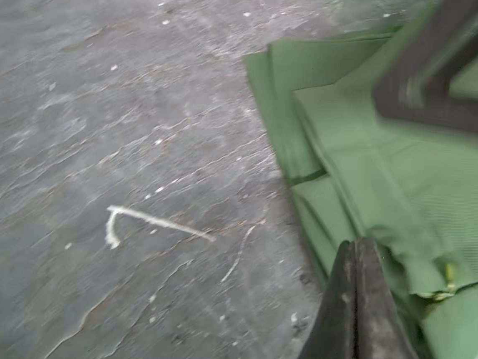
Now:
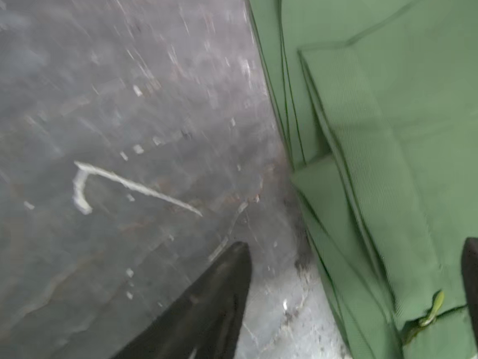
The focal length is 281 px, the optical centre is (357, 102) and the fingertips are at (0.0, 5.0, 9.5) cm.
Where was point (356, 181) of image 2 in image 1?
[351, 191]
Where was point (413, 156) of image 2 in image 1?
[398, 166]
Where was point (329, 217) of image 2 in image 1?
[326, 227]
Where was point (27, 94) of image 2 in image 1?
[69, 153]
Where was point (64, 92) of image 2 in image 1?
[99, 148]
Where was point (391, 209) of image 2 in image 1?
[382, 213]
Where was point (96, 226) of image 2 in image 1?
[124, 259]
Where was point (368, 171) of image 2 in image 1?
[360, 182]
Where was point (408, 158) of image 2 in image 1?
[393, 169]
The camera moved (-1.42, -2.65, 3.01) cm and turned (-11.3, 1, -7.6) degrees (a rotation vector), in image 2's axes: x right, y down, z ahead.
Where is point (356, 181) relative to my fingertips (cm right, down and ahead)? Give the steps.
Same point in image 1: (351, 191)
Lens distortion: small
With the camera's turn undone = (351, 191) rotated by (11.3, -1, 7.6) degrees = (339, 131)
Parallax in y = 131 - 181 = -50 px
Pixels from centre = 131 - 102 = 29 px
Depth = (focal length * move down - pixels from centre * move ahead) / parallax = (281 * (-2.65) - 29 * 3.01) / (-50) = (-744.65 - 87.29) / (-50) = -831.94 / (-50) = 16.6 cm
Right of the camera ~ 0.0 cm
Down from the camera ~ 4.4 cm
From the fingertips = (right, down, depth) - fingertips = (0.0, 4.4, 16.6) - (0.0, 5.0, 9.5) = (0.0, -0.6, 7.1) cm
Is that point where the fingertips would close? no
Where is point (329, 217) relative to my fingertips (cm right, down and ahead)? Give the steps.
Same point in image 1: (326, 227)
Lens distortion: small
With the camera's turn undone = (326, 227) rotated by (11.3, -1, 7.6) degrees = (311, 161)
Parallax in y = 161 - 217 = -56 px
Pixels from centre = 161 - 102 = 59 px
Depth = (focal length * move down - pixels from centre * move ahead) / parallax = (281 * (-2.65) - 59 * 3.01) / (-56) = (-744.65 - 177.59) / (-56) = -922.24 / (-56) = 16.5 cm
Right of the camera ~ -1.6 cm
Down from the camera ~ 6.3 cm
From the fingertips = (right, down, depth) - fingertips = (-1.6, 6.3, 16.5) - (0.0, 5.0, 9.5) = (-1.6, 1.3, 7.0) cm
Is that point where the fingertips would close? no
